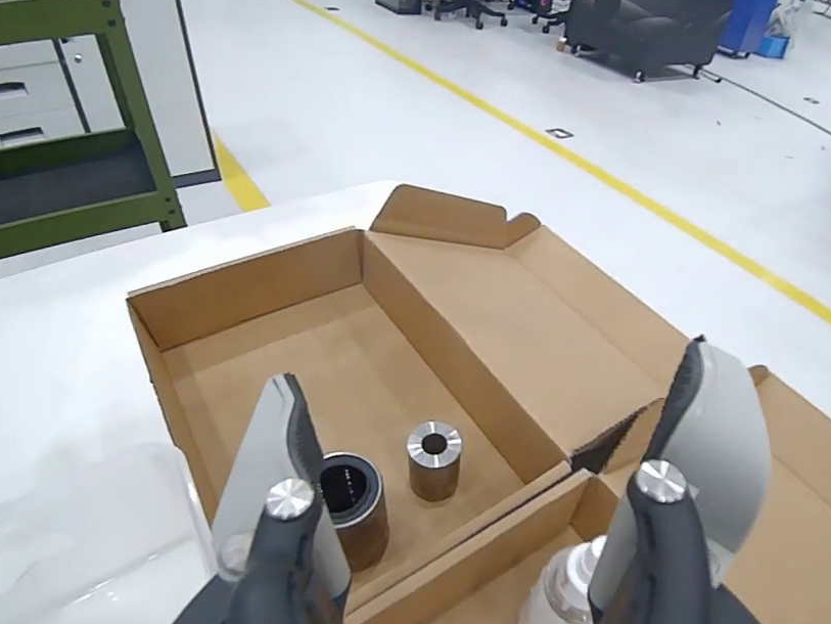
How far does the silver bushing at x=435, y=460 extend at its longest? Use inches.

Lengthwise, the silver bushing at x=435, y=460 comes in at around 2.4 inches.

The silver bushing at x=435, y=460 — how wide is it in reality? Use inches.

The physical width of the silver bushing at x=435, y=460 comes out to 1.4 inches.

Can you measure the dark linear bearing at x=355, y=508 to the silver bushing at x=435, y=460? Use inches.

Measured point to point, the dark linear bearing at x=355, y=508 and the silver bushing at x=435, y=460 are 2.6 inches apart.

Checking: how far is the small white bottle at x=560, y=606 from my camera right now? Use inches.

By my estimate, the small white bottle at x=560, y=606 is 9.5 inches from the camera.

